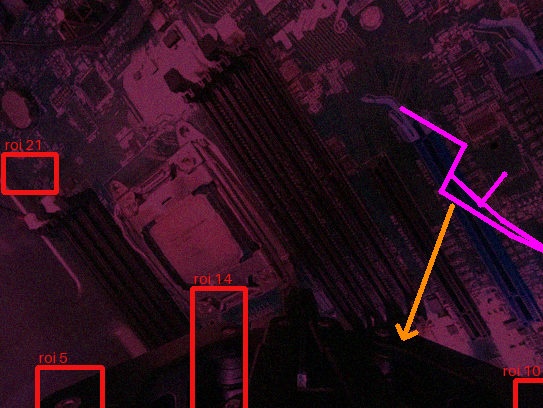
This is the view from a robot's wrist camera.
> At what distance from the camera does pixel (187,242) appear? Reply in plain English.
The depth of pixel (187,242) is 17.4 cm.
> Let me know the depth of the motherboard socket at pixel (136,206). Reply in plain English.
The motherboard socket at pixel (136,206) sits 18.0 cm from the camera.
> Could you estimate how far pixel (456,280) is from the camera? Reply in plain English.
Seen from the camera, pixel (456,280) lies at a depth of 14.0 cm.
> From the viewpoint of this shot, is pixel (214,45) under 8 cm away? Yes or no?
no
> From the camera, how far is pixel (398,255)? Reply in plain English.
From the viewpoint of this photo, pixel (398,255) is 15.1 cm away.
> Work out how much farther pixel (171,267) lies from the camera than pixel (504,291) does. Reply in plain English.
Subtracting the depth of pixel (504,291) from that of pixel (171,267) gives 5.6 cm.
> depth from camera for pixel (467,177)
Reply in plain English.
The scene depth at pixel (467,177) is 13.3 cm.
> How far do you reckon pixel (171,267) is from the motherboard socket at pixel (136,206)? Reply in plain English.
The distance separating pixel (171,267) and the motherboard socket at pixel (136,206) is roughly 3.9 cm.
